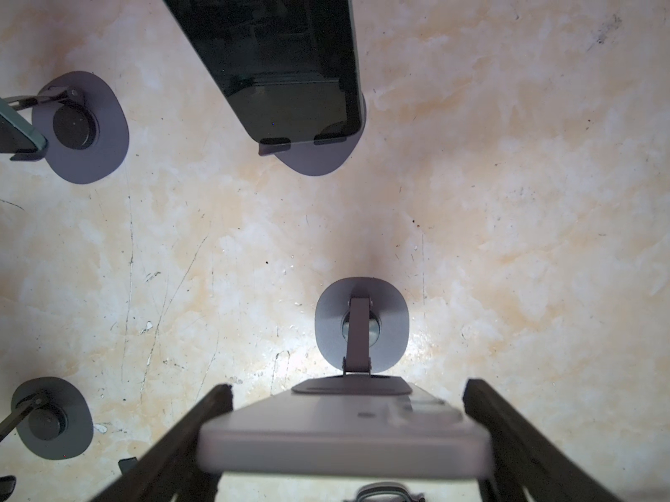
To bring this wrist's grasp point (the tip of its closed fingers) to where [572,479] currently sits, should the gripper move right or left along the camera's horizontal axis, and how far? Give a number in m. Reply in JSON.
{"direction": "right", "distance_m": 0.045}

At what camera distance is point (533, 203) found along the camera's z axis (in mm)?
216

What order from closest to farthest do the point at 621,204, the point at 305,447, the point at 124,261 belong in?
the point at 305,447 → the point at 621,204 → the point at 124,261

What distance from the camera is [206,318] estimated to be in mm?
264

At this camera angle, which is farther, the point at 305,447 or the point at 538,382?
the point at 538,382

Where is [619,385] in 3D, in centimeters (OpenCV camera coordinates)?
(24.5, 10.8, 23.0)

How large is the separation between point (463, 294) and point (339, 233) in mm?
116

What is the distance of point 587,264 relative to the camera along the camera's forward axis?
0.22m

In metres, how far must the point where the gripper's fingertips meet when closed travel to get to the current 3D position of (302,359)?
0.17

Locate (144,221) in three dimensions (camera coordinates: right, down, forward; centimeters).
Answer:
(-16.7, -2.4, 25.6)

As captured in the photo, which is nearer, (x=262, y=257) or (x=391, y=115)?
(x=391, y=115)

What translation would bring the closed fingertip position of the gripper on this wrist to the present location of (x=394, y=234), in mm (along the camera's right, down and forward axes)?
(46, -61, 137)

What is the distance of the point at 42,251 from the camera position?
0.893ft

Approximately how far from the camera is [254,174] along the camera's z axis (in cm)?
23.9

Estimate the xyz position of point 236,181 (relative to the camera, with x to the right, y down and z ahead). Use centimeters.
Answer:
(-8.2, -5.5, 24.2)

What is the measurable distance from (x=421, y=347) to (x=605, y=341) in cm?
15.3

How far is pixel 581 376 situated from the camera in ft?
0.76

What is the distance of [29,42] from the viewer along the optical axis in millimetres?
244

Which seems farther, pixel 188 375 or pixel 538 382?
pixel 188 375

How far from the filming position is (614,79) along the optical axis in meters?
0.20

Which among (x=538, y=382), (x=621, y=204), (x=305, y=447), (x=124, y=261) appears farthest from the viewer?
(x=124, y=261)

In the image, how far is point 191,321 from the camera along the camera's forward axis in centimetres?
26.6

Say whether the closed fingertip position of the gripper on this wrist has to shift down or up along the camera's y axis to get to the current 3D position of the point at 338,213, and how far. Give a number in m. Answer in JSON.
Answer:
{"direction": "up", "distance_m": 0.078}

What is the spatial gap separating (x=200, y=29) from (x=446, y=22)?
7.11 inches

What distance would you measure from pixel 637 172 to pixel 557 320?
0.12 meters

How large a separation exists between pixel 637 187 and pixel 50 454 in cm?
58.3

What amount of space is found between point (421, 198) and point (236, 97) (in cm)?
14.9
